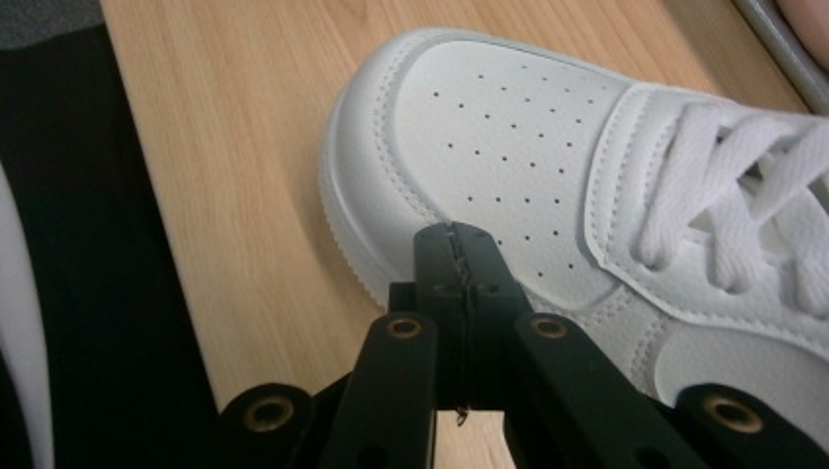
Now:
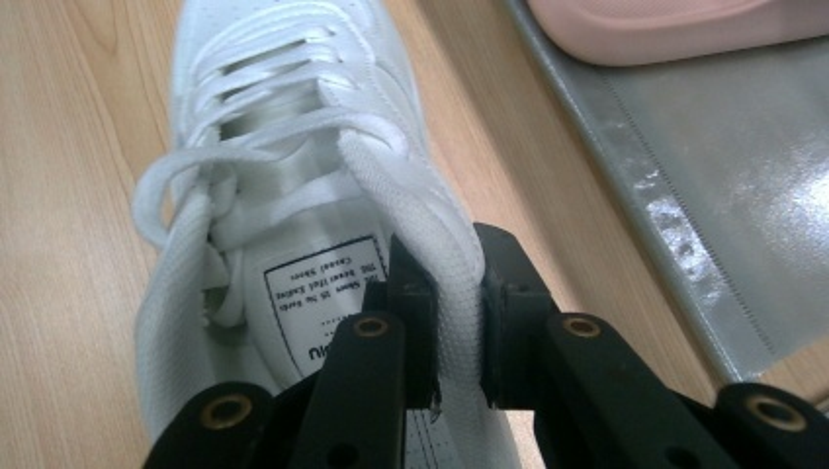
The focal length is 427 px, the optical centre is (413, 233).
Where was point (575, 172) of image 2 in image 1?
out of view
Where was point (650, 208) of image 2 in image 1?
out of view
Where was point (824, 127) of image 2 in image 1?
out of view
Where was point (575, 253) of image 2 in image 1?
out of view
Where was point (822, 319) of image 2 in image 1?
out of view
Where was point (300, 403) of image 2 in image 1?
on the gripper
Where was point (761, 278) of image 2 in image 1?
out of view
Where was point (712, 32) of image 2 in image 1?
out of view
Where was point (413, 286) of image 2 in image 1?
on the gripper
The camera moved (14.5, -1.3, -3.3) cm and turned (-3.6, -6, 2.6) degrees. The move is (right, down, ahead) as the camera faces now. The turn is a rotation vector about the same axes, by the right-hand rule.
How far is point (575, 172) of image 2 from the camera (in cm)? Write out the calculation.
Same point in image 1: out of view, so can't triangulate
Estimated depth ≈ 21.3 cm
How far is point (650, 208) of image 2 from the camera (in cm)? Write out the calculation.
Same point in image 1: out of view, so can't triangulate
Estimated depth ≈ 20.6 cm
